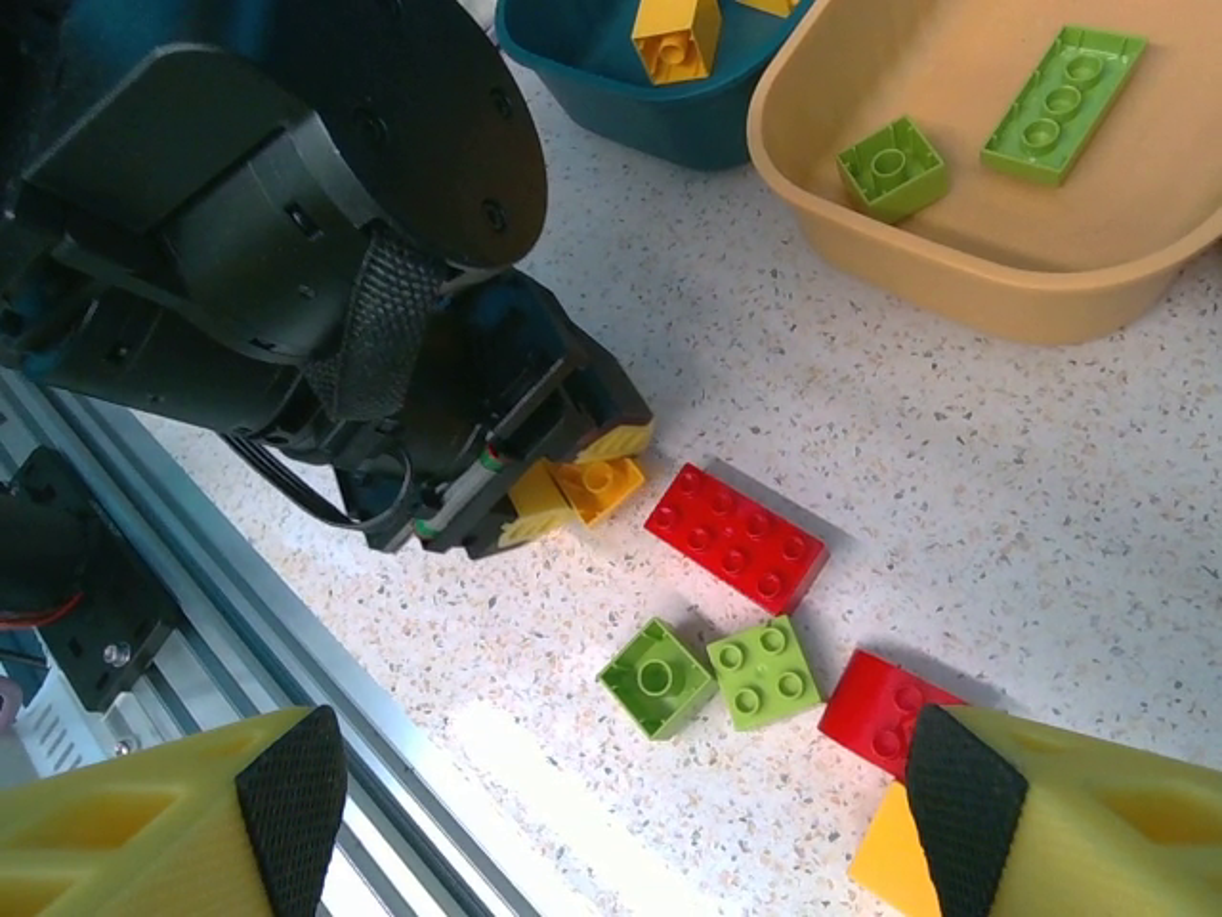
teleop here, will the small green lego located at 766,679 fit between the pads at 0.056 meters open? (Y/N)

Y.

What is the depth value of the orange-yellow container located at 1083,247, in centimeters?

27.9 centimeters.

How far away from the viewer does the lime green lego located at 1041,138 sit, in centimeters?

29.1 centimeters.

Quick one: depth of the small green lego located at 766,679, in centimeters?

26.1 centimeters.

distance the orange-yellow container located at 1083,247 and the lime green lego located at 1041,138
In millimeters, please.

49 millimeters.

